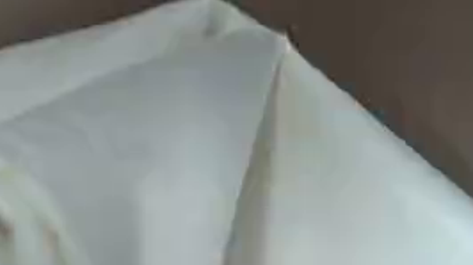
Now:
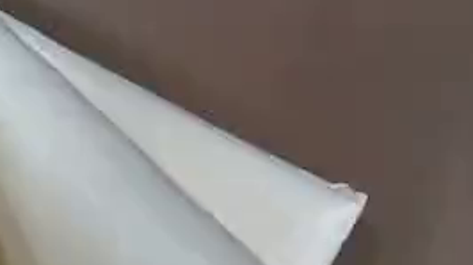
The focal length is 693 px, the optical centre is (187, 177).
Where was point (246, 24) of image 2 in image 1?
out of view
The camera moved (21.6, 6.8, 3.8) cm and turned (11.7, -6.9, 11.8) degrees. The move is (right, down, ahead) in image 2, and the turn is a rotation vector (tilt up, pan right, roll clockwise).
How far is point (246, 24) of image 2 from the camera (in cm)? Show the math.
In image 1: out of view, so can't triangulate
Estimated depth ≈ 24.8 cm
